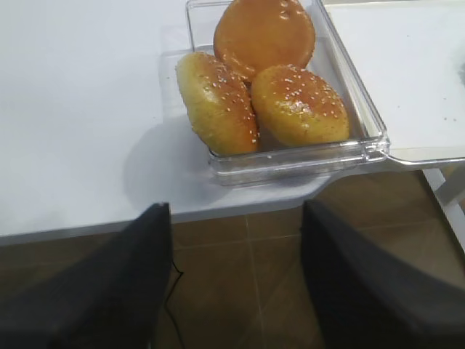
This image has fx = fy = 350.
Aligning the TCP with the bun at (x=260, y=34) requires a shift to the right.
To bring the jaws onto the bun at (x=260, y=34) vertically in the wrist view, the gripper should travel 6 centimetres up.
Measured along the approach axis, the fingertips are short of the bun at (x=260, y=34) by 25 centimetres.
